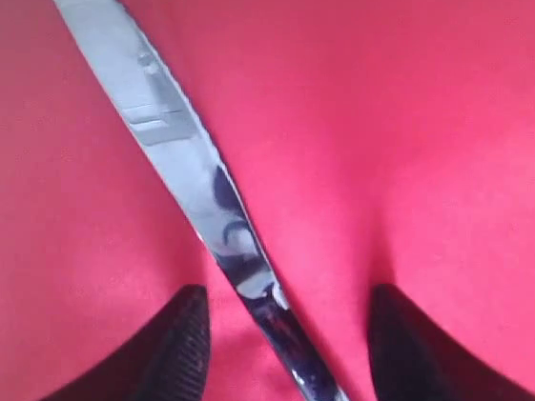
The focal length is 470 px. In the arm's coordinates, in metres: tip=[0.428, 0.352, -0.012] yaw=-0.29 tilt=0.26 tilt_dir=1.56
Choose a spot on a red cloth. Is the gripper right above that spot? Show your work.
Red cloth: at (401, 124)
Where the gripper would land: (294, 320)
Error right in the picture ≈ 0.025 m
Error up in the picture ≈ 0.050 m
Picture right, in the arm's axes = (cos(yaw), sin(yaw)) = (cos(-0.29), sin(-0.29)) = (0.958, -0.286)
Picture up, in the arm's axes = (-sin(yaw), cos(yaw)) = (0.286, 0.958)
Move = error right × picture right + error up × picture up = 0.025 × (0.958, -0.286) + 0.050 × (0.286, 0.958) = (0.038, 0.041) m
New position = tip + move = (0.428, 0.352) + (0.038, 0.041) = (0.466, 0.393) m
Length of the move = √(0.038² + 0.041²) = 0.056 m
Lined up (within 0.02 m)? 0.056 ≥ 0.02, so no
